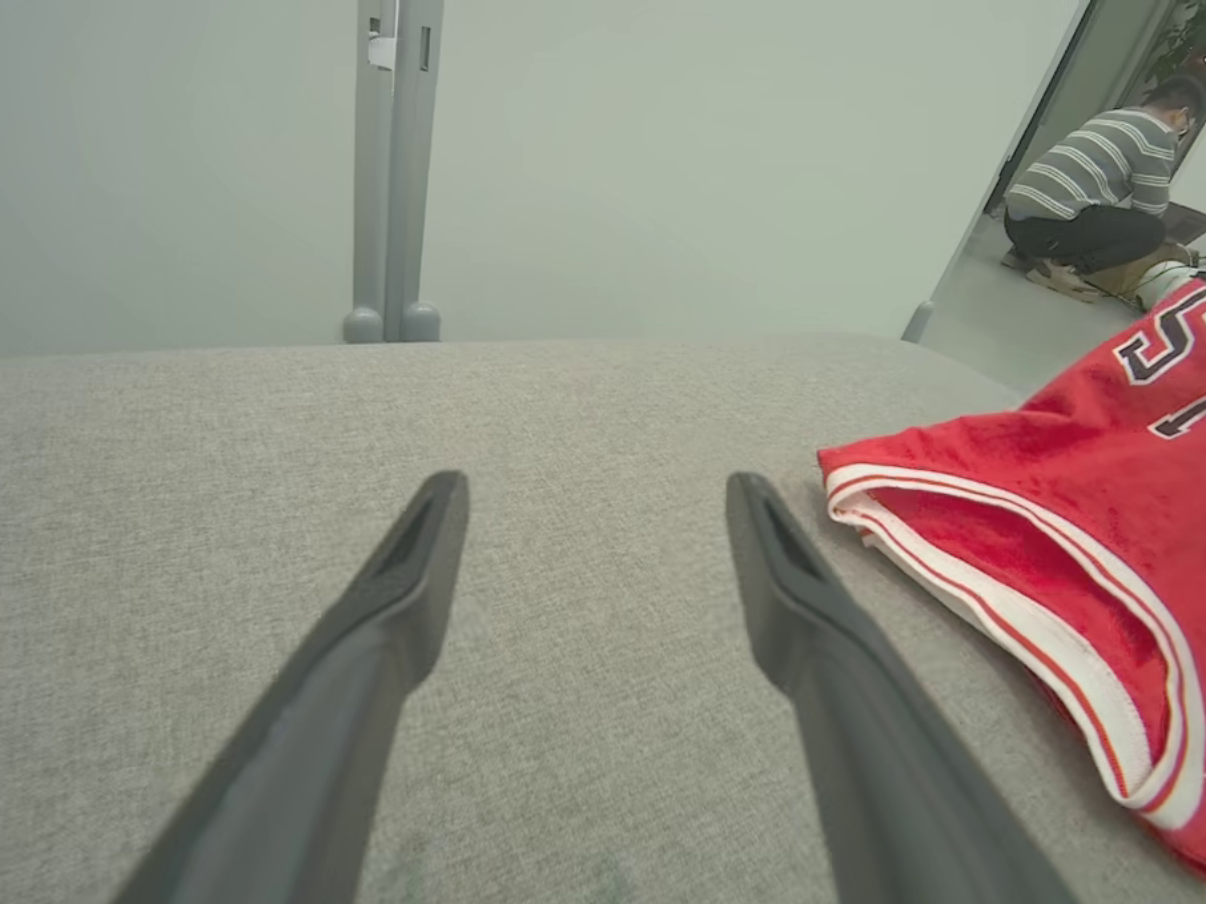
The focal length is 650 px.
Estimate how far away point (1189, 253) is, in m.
2.497
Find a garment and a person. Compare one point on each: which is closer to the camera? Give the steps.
Garment: pixel (1164, 533), depth: about 25.6 cm
Person: pixel (1108, 185), depth: about 230.8 cm
Depths: 25.6 < 230.8
Closer to the camera: garment
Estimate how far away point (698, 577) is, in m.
0.247
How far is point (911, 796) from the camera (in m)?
0.062
